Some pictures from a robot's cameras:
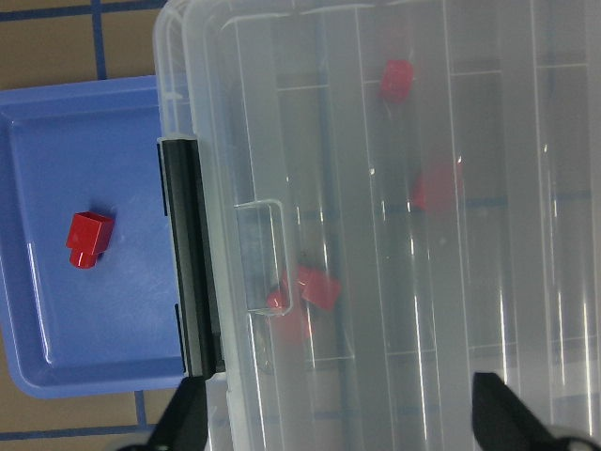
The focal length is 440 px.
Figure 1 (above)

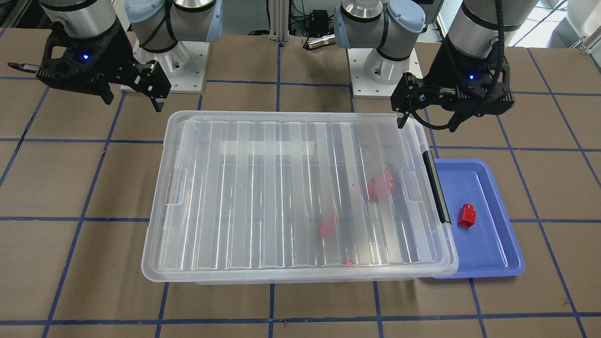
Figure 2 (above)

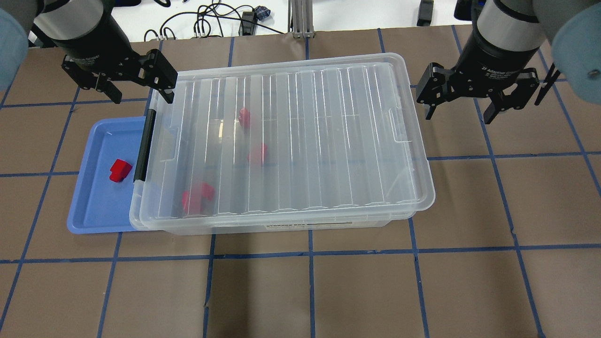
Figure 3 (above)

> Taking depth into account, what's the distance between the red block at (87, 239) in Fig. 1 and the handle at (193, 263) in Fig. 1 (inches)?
7.9in
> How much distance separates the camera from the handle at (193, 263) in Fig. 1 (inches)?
12.2in
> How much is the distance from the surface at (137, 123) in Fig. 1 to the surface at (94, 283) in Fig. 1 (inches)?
7.2in
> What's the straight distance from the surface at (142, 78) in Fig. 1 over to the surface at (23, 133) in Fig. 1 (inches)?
5.9in
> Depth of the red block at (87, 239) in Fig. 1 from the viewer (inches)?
17.7in
